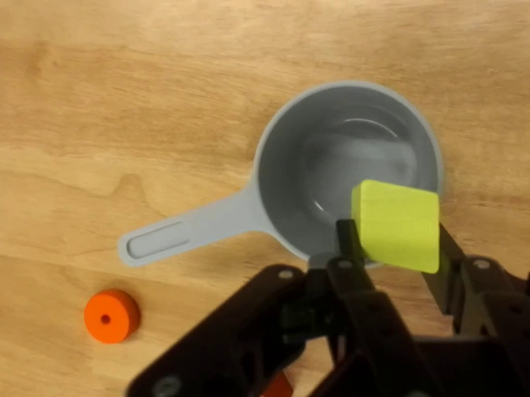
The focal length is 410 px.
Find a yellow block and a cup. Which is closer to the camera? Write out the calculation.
Yellow block: pixel (395, 210), depth: about 15.7 cm
Cup: pixel (348, 135), depth: about 23.6 cm
Comparison: 15.7 < 23.6
Closer: yellow block
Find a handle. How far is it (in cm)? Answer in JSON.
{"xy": [233, 215], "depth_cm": 19.4}
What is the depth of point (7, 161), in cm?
28.7
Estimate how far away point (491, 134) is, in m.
0.22
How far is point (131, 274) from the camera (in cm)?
27.6
